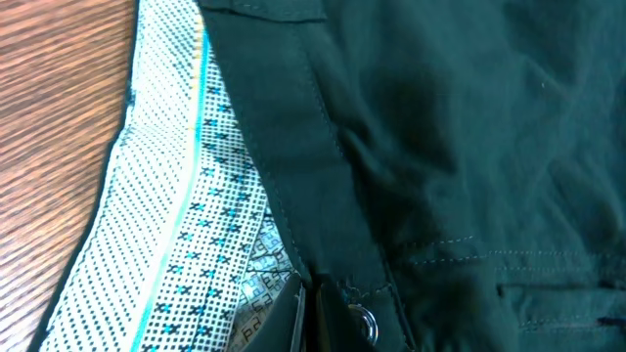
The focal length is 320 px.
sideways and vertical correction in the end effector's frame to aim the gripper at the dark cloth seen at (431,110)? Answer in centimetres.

Right: 4.8 cm, up: 4.0 cm.

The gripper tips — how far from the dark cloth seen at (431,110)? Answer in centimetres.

Around 8.4 cm.

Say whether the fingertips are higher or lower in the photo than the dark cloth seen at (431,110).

Lower.

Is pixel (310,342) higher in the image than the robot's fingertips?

No.

